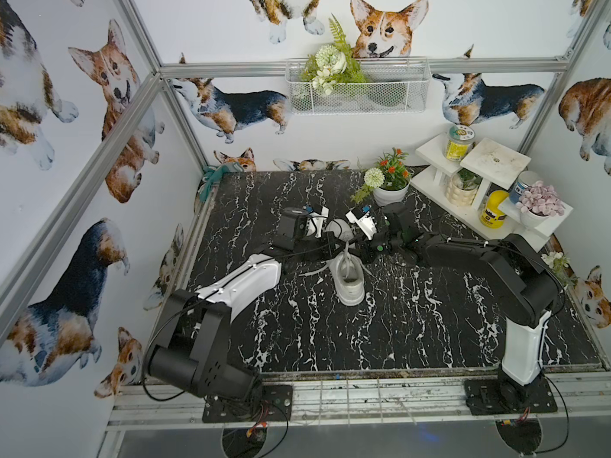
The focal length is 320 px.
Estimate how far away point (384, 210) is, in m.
0.791
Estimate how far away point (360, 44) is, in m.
0.915
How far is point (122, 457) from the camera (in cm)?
70.2
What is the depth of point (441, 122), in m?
1.120
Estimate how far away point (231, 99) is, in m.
1.034
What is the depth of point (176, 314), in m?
0.455
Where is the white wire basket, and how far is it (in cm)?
(391, 85), 85.7 cm
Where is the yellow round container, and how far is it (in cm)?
(493, 217), 100.5 cm
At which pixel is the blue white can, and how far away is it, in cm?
(525, 180), 87.2 cm
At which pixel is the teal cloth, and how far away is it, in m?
(212, 174), 1.203 m
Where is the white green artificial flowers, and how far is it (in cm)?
(331, 66), 80.1 cm
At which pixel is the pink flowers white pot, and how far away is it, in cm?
(538, 202), 80.3 cm
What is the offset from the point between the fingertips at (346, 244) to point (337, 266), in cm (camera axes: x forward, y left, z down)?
1.1, 2.5, 6.1
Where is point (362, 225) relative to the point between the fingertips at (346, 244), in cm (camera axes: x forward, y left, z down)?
-4.0, -4.3, -5.6
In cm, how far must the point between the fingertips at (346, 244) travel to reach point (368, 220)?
9.6
